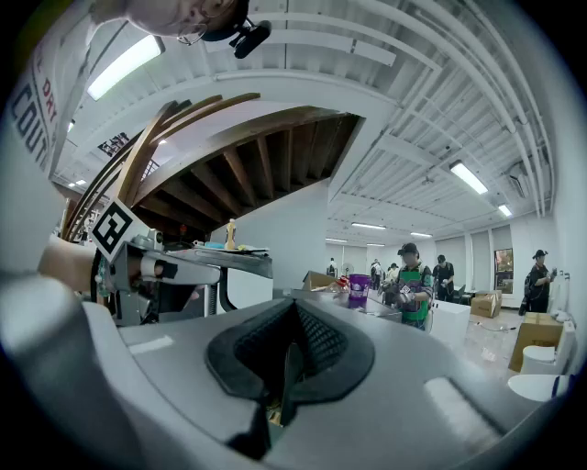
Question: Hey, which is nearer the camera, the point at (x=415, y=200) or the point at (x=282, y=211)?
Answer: point at (x=282, y=211)

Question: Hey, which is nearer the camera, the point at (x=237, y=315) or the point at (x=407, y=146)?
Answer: point at (x=237, y=315)

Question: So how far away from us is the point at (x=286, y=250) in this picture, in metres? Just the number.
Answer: 2.02

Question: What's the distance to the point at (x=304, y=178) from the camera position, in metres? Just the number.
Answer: 1.98

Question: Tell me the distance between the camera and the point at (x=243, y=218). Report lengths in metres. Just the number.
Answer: 1.99

